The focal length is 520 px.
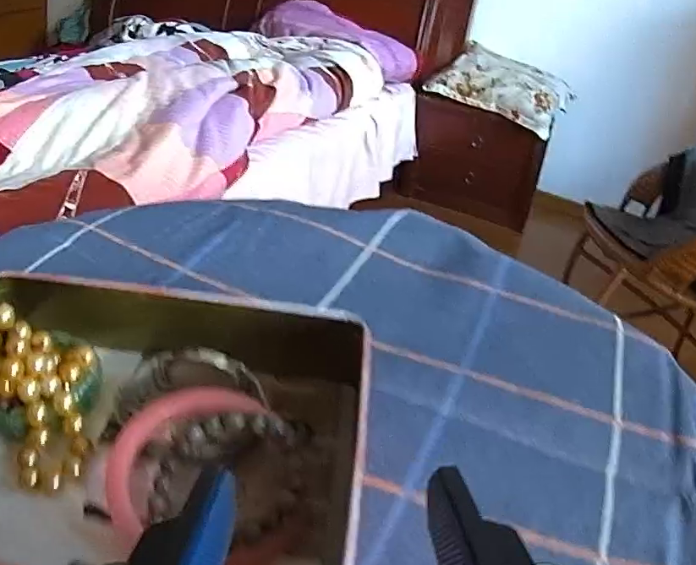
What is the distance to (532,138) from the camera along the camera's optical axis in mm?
1796

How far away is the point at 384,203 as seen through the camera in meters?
2.005

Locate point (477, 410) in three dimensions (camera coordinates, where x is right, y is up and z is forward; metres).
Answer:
(0.065, -0.062, 0.246)

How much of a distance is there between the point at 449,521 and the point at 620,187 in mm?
2381

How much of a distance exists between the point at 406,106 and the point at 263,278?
5.472 feet

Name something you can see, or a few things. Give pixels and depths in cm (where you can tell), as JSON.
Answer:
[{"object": "green bangle", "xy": [85, 384]}, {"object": "open pink tin box", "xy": [353, 439]}, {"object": "pink bangle", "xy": [163, 419]}, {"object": "gold bead string", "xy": [35, 382]}, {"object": "blue checked cloth", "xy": [509, 364], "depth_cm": 27.7}, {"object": "patchwork quilt", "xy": [85, 135], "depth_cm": 71.7}]

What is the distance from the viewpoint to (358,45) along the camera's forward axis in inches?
66.48

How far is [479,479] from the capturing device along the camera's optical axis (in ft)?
0.684

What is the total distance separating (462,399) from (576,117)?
216.0 cm

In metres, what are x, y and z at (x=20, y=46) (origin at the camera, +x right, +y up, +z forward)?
(-2.073, 1.620, 2.631)

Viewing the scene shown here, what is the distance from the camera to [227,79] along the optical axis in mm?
903

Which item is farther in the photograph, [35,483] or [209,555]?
[35,483]

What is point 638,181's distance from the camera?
119.7 cm

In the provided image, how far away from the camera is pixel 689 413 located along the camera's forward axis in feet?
0.811

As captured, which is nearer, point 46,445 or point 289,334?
point 46,445

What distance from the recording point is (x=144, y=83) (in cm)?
82.4

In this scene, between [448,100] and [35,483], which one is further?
[448,100]

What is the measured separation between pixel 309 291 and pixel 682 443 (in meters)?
0.235
